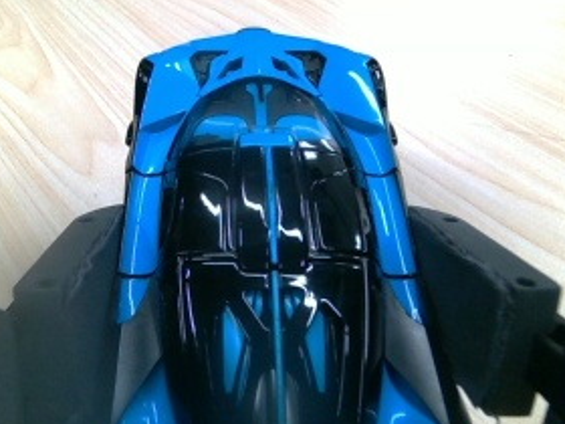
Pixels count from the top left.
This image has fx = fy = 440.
The scene depth at the spot at [27, 140] is 215 millimeters.
The picture puts the spot at [237, 174] at a depth of 82 millimeters.
The spot at [448, 140] sits 216 millimeters from the camera.
